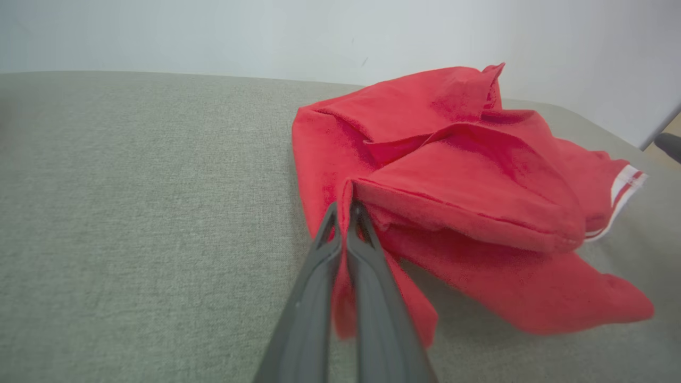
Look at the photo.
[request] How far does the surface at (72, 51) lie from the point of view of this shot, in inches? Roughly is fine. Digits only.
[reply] 16
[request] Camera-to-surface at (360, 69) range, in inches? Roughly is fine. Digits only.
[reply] 22
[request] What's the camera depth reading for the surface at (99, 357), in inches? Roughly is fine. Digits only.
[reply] 4
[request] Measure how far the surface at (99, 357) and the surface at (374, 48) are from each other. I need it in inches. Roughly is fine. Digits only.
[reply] 24
